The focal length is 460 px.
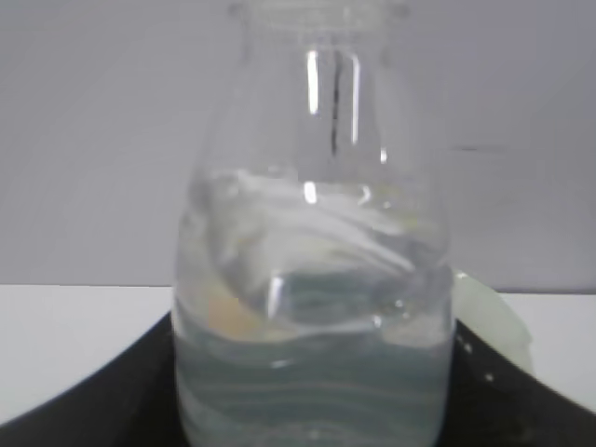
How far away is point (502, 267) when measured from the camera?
501 millimetres

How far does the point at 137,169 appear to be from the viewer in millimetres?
418

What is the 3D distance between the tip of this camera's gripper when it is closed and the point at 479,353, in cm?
4.5

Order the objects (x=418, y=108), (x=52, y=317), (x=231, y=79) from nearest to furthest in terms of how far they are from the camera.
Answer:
1. (x=231, y=79)
2. (x=418, y=108)
3. (x=52, y=317)

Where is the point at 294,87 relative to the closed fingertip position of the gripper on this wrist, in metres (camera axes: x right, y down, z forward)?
(-0.006, -0.129, 0.239)

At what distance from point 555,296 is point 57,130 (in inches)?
20.96

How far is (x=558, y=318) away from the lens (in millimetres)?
481

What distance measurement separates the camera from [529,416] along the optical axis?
6.8cm

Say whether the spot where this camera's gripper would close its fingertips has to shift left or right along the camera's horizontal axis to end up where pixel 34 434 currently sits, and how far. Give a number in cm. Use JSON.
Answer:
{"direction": "left", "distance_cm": 3.9}

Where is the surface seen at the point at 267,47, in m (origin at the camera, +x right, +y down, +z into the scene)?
(-0.023, -0.119, 0.344)

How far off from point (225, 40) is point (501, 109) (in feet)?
0.80

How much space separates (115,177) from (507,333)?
0.39 meters

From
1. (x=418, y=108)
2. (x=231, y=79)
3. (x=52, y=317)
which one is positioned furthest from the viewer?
(x=52, y=317)

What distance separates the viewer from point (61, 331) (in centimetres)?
42.8

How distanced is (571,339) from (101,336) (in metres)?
0.45

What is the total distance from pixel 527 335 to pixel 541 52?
26.5 cm

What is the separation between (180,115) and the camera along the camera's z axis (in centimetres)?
38.4

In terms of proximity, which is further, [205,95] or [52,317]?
[52,317]

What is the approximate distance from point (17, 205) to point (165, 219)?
141 mm

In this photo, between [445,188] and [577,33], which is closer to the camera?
[577,33]

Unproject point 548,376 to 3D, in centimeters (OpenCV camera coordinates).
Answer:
(22.0, 14.9, 40.7)

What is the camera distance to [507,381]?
79 mm

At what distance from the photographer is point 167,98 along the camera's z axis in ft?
1.23

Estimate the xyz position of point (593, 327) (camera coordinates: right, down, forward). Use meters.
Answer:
(0.300, 0.122, 0.470)

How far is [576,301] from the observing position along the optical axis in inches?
20.07

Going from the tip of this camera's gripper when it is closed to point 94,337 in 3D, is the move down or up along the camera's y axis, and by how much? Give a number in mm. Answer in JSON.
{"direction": "down", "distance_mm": 84}

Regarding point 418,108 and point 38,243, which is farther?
point 38,243
